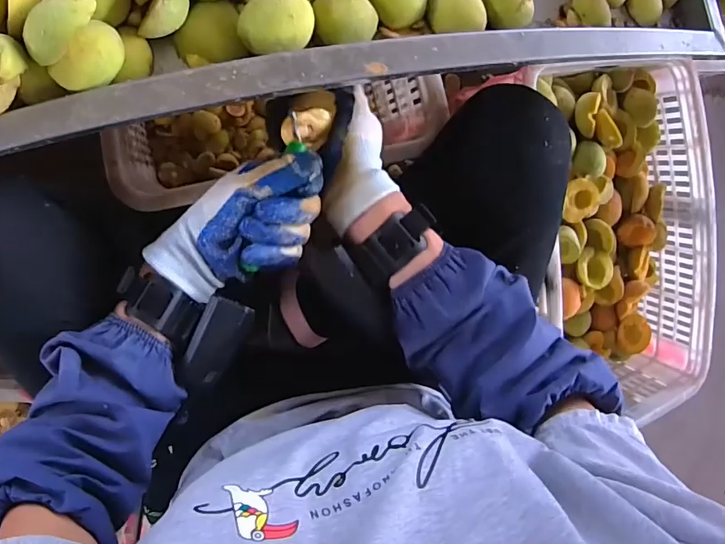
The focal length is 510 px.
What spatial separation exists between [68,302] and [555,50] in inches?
17.19

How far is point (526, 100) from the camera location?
454mm

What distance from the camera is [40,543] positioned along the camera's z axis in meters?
0.208

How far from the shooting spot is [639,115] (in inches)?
26.19

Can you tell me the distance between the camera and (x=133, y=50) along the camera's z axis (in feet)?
1.026

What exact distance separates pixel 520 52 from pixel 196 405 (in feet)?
1.229

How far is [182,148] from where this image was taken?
67.8 cm

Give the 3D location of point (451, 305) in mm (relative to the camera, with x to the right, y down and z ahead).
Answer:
(65, 25, 363)

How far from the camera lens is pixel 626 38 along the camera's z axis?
0.390 m

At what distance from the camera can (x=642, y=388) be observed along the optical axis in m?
0.750

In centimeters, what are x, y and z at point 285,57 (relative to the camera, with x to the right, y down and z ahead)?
(-4.8, -14.2, 31.2)

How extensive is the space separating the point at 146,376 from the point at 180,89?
20.1 centimetres

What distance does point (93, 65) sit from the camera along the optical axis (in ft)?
0.900

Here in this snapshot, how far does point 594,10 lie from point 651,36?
0.211ft

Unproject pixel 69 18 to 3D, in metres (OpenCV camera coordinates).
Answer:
(-0.173, -0.155, 0.241)

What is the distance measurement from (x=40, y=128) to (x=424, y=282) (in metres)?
0.297

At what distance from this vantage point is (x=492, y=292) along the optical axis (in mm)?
366
